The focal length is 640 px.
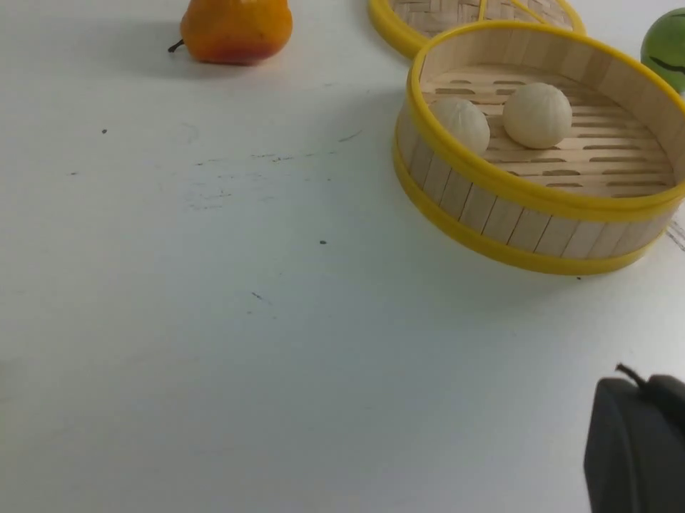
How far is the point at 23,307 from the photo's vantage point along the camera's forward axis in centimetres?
36.6

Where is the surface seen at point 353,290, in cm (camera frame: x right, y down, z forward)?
(0.7, 2.1, 40.2)

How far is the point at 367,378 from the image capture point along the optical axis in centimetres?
35.9

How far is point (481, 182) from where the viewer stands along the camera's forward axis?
1.321ft

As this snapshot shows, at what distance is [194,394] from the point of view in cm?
34.1

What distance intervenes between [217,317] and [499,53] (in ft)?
1.101

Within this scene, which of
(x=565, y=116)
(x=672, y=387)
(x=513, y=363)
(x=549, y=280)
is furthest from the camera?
(x=565, y=116)

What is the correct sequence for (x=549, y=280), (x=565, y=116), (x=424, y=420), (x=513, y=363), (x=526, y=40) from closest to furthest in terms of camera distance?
(x=424, y=420)
(x=513, y=363)
(x=549, y=280)
(x=565, y=116)
(x=526, y=40)

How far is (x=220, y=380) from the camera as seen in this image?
1.142 feet

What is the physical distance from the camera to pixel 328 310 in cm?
38.8

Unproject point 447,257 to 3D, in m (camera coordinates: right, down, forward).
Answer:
(0.071, 0.001, 0.432)

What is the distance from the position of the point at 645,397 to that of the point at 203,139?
41.9 centimetres

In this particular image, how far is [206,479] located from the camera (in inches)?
12.28

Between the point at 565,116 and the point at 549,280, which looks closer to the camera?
the point at 549,280

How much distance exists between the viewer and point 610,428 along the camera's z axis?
10.0cm

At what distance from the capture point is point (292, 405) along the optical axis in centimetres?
34.3

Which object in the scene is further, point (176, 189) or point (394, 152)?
point (394, 152)

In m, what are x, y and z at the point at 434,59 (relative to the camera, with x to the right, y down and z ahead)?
(0.071, -0.154, 0.500)

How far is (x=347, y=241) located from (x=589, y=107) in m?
0.253

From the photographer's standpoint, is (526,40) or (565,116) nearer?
(565,116)

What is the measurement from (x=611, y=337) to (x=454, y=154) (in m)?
0.154

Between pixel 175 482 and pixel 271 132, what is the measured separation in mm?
275

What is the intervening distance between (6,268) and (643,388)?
0.367 m
